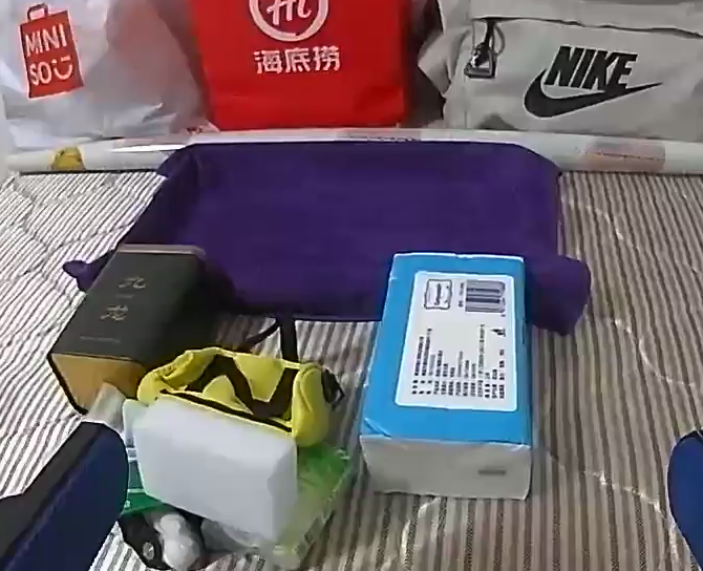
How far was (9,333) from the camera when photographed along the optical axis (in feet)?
1.643

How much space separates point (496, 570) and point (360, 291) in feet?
0.718

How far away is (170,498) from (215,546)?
41mm

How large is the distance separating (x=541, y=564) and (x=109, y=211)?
0.530 meters

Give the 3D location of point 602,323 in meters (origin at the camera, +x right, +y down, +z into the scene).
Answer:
(0.183, 0.030, 0.446)

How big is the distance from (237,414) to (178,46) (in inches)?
20.20

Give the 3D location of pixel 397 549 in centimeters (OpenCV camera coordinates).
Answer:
(2.3, 14.5, 33.2)

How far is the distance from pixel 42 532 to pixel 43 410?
0.389 meters

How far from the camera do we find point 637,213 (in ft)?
1.805

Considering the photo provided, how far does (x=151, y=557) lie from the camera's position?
1.075ft

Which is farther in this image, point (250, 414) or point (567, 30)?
point (567, 30)

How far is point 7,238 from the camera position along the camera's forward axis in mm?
617

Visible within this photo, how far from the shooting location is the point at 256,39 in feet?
2.149

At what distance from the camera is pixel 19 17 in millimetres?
621

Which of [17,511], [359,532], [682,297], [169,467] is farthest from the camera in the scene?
[682,297]

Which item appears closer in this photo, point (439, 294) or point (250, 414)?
point (250, 414)

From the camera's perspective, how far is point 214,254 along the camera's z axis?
55.0 centimetres

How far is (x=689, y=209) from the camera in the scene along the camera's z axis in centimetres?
54.8

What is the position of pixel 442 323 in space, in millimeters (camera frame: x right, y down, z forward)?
(53, 23, 378)

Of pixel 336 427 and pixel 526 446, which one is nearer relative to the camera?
pixel 526 446

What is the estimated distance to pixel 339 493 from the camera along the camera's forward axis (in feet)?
1.144

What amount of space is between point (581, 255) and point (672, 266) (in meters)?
0.078

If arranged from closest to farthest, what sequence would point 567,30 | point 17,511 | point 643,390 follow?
1. point 17,511
2. point 643,390
3. point 567,30
